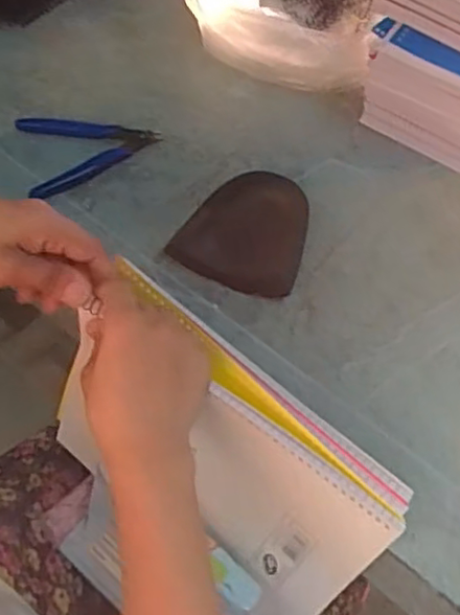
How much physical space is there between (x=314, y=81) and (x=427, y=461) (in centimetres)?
36.3

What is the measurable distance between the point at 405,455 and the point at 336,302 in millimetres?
128

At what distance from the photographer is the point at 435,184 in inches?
23.26

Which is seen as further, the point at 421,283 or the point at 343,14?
the point at 343,14

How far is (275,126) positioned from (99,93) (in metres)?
0.18

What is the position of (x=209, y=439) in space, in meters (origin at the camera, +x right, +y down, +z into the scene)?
(-0.014, 0.091, 0.477)

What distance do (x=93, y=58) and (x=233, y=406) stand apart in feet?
1.46

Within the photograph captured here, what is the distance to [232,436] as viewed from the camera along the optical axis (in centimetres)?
45.3

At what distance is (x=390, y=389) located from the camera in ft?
1.64

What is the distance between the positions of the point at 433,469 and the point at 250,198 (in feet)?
0.82

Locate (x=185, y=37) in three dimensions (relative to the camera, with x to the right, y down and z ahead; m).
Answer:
(-0.046, -0.282, 0.701)

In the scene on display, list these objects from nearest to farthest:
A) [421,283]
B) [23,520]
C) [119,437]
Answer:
[119,437] → [421,283] → [23,520]

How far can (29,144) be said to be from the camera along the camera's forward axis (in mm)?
637

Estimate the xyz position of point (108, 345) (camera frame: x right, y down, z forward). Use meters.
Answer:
(-0.069, 0.022, 0.393)

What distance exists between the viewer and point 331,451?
0.42 m

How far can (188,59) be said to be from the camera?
684 millimetres

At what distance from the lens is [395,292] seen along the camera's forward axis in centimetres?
53.5

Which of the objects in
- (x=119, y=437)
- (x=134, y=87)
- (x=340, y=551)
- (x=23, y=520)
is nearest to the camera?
(x=119, y=437)

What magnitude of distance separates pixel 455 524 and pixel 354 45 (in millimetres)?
409

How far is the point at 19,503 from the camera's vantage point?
0.61 m

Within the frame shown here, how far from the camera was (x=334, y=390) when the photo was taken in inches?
19.68

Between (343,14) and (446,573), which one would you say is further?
(343,14)
